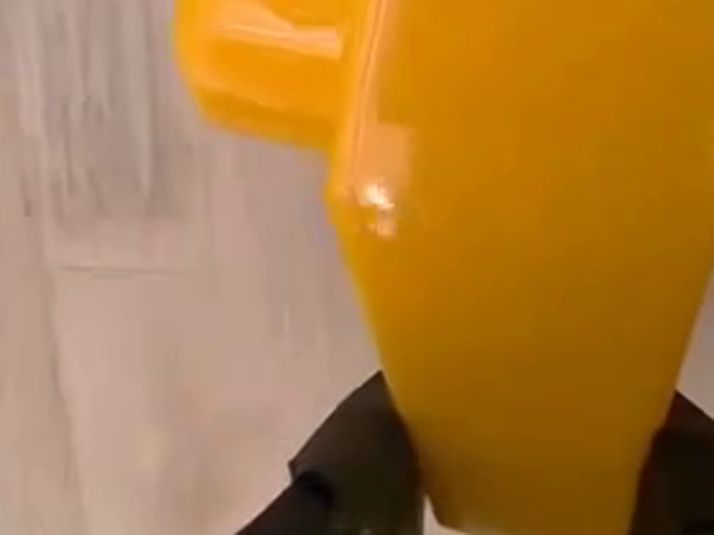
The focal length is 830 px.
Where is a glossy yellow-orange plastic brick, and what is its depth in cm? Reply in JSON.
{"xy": [541, 199], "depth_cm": 7.2}
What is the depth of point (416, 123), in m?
0.072
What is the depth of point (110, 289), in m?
0.158
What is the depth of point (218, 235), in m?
0.151
